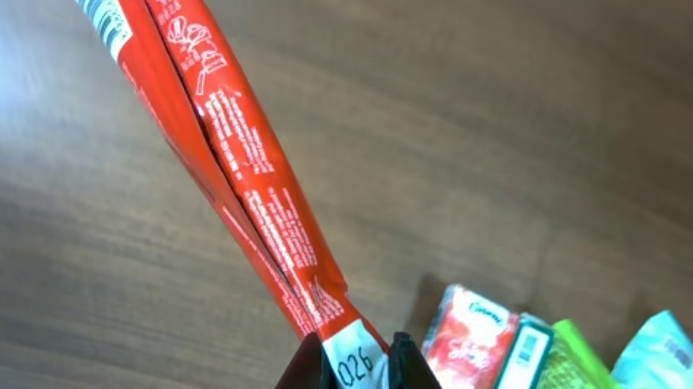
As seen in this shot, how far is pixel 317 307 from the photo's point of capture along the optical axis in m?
0.092

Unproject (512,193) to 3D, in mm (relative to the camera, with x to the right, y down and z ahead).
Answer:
(136, -1, 382)

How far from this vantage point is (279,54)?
35.0 centimetres

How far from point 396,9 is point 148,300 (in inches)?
11.17

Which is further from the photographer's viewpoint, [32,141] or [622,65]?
[622,65]

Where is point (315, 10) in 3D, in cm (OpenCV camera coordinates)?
(-2.4, -14.1, 36.2)

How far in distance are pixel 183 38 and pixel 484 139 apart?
0.319 meters

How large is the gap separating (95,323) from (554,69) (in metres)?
0.405

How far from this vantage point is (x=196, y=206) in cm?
32.1

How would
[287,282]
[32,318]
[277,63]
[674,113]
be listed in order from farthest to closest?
[674,113] → [277,63] → [32,318] → [287,282]

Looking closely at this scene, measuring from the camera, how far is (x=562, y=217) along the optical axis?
390 millimetres

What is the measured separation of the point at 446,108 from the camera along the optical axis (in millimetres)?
378

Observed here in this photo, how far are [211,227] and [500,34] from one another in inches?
11.28

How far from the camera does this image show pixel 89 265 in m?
0.301

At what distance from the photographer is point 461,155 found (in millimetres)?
375

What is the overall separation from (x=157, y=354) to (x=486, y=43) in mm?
343

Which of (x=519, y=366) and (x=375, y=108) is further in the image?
(x=375, y=108)

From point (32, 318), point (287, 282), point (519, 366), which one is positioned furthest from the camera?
point (519, 366)

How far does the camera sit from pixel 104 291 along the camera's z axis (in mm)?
301

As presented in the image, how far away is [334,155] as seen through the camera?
1.146 feet

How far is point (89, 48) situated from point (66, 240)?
12.7 centimetres

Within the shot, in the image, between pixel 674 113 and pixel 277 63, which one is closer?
pixel 277 63

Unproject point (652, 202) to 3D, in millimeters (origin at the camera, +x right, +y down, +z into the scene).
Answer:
(277, 7, 417)
